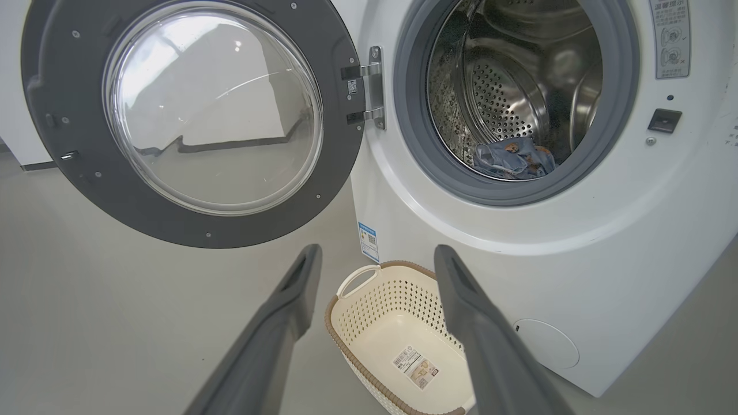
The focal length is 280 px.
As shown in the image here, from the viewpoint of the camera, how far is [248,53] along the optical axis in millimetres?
353

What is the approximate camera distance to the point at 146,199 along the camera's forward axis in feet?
1.299

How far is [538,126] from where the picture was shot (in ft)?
2.028

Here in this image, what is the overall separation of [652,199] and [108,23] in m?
0.612

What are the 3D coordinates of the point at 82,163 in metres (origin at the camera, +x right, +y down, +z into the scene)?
(-0.359, -0.051, 0.346)

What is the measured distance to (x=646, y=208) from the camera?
0.921ft

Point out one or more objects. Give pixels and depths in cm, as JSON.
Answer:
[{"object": "steel drum", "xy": [507, 86], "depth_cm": 62.6}]

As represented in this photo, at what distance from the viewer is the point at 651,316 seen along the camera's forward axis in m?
0.308

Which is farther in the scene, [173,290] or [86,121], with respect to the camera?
[173,290]

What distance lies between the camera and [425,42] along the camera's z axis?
1.400 ft

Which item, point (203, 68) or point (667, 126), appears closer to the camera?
point (667, 126)

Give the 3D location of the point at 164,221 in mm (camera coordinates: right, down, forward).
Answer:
(-304, 27, 422)

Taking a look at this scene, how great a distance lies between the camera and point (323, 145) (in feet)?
1.571

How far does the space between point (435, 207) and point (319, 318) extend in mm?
350

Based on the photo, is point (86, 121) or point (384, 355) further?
point (384, 355)

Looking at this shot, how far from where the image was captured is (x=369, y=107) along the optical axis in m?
0.497

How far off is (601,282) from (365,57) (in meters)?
0.467

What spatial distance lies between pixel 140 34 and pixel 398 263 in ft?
1.697
